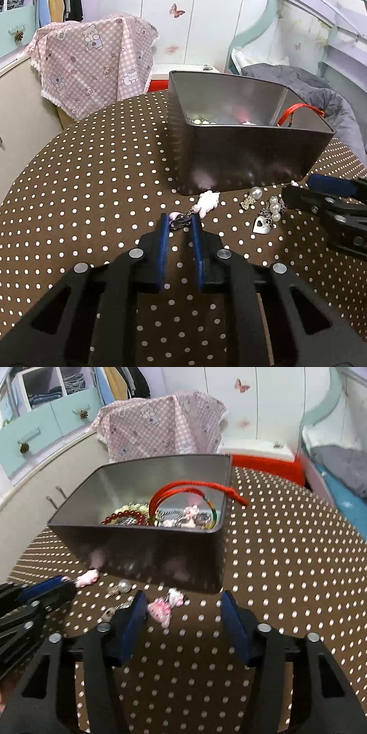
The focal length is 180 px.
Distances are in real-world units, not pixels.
Distance of the spot at pixel column 304, row 236 relative to the spot at pixel column 133, row 119? No need to be exact. 221 millimeters
Can you tell if the spot at pixel column 104, row 140 is closer to the camera than the dark metal tin @ column 241, row 163? no
The dark metal tin @ column 241, row 163 is how far from the spot at pixel column 204, row 62? No need to be exact. 1587 millimeters
distance camera the spot at pixel column 204, row 62
No need to be exact. 1320 millimeters
Quick one: the spot at pixel column 203, row 129 nearer the lens than the spot at pixel column 304, row 236? yes
Can you tell how far the spot at pixel column 133, row 119 is from the camera? No need to be exact. 203 millimeters
Please report the distance between the lens and the spot at pixel column 260, row 232. No need to be exact. 130 millimeters
